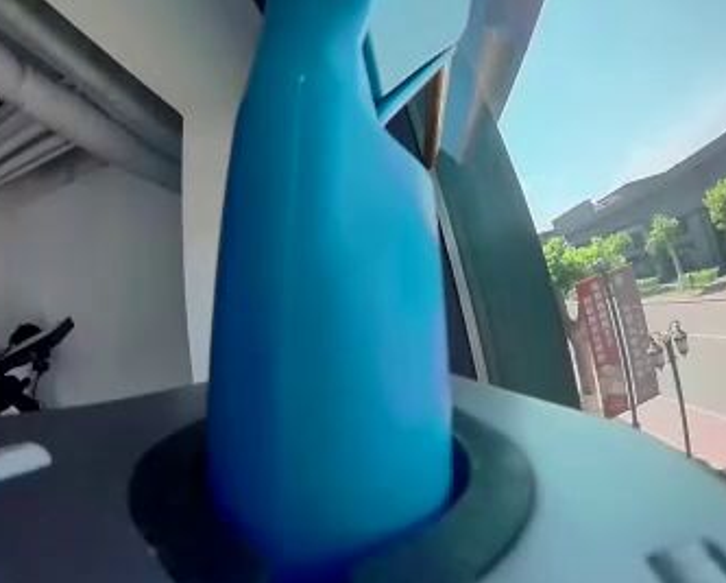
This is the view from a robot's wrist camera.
Tell which is farther away: the spot at pixel <223, 57> or the spot at pixel <140, 3>.
The spot at pixel <223, 57>
The spot at pixel <208, 204> further away than the spot at pixel <400, 121>?
Yes
Now determine: the spot at pixel <188, 134> or the spot at pixel <73, 121>, which is farther from the camera?
The spot at pixel <73, 121>
dist the spot at pixel <73, 121> to the spot at pixel <223, 57>?
25.7 inches
Range to the spot at pixel <458, 367>?
12.7 inches
